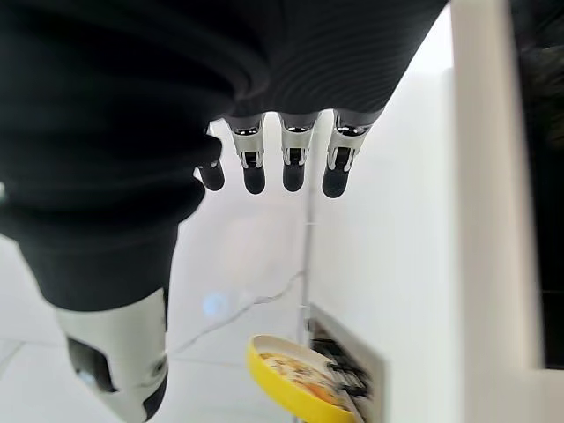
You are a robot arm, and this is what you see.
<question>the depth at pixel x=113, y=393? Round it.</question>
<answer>0.08 m</answer>
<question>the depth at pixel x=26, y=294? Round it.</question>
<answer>0.63 m</answer>
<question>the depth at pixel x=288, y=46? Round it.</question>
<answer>0.06 m</answer>
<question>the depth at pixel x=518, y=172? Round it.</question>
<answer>0.16 m</answer>
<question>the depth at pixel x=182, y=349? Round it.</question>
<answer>0.66 m</answer>
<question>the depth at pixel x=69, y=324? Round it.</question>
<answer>0.06 m</answer>
